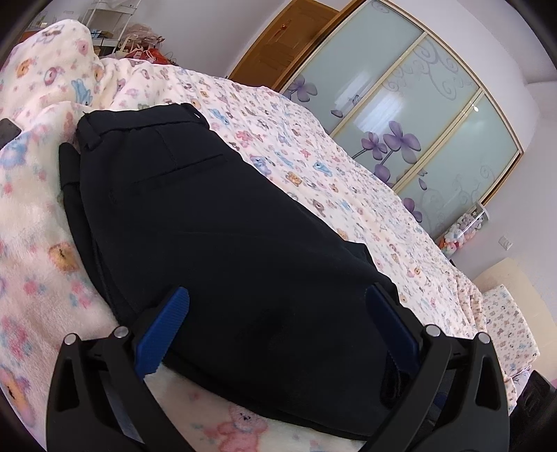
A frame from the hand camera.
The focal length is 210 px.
### Not the pixel distance, the real one: how far is point (x=274, y=149) from point (x=229, y=197) (inches)? No need to be exact.
Straight line: 11 inches.

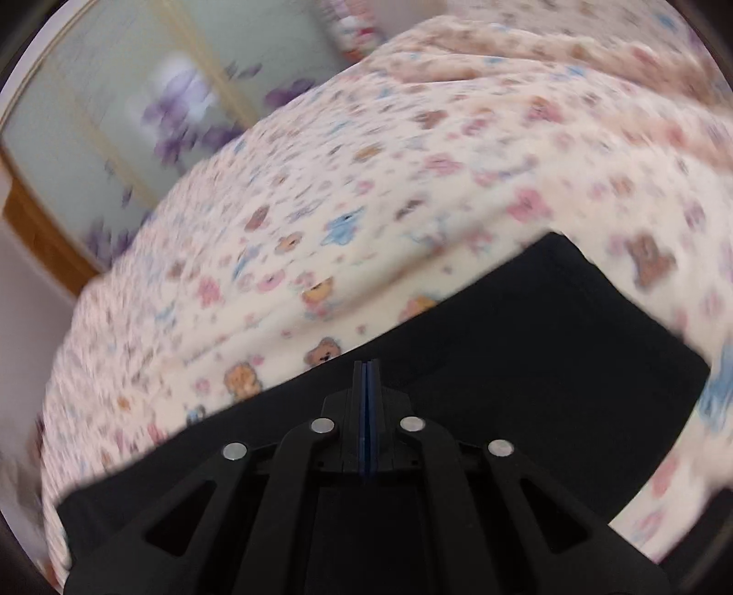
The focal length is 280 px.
### Not the pixel distance, the real one: how far is point (x=183, y=462) from point (x=158, y=304) (inches)? No need to be exact.
Straight line: 11 inches.

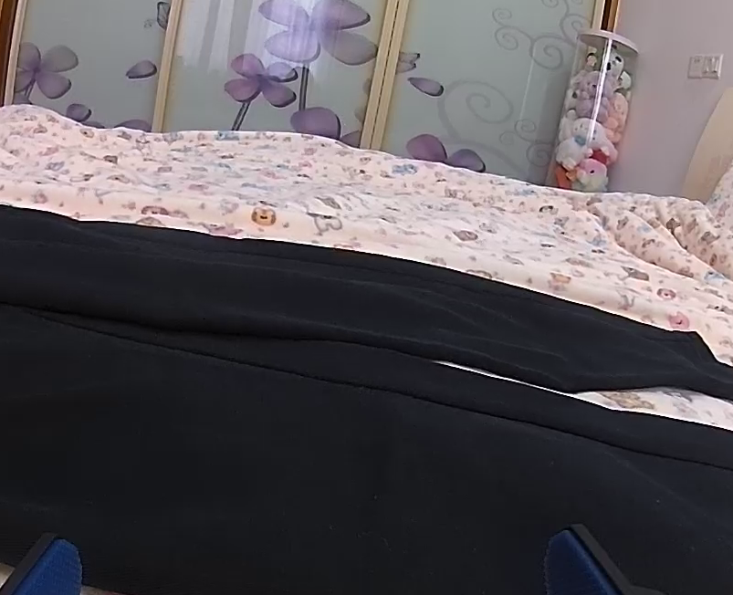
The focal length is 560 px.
### Not the pixel distance, the real one: how far is point (x=692, y=485) from point (x=270, y=26) (inches)? No need to be exact.
Straight line: 86 inches.

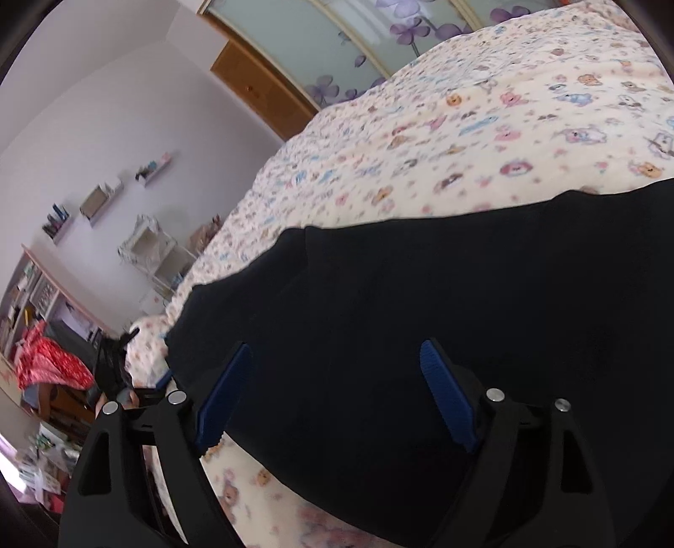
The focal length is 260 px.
### Not the pixel distance, the real one: how far is point (x=176, y=241) from point (x=216, y=200) (inches)? No need to be exact.
Straight line: 28 inches.

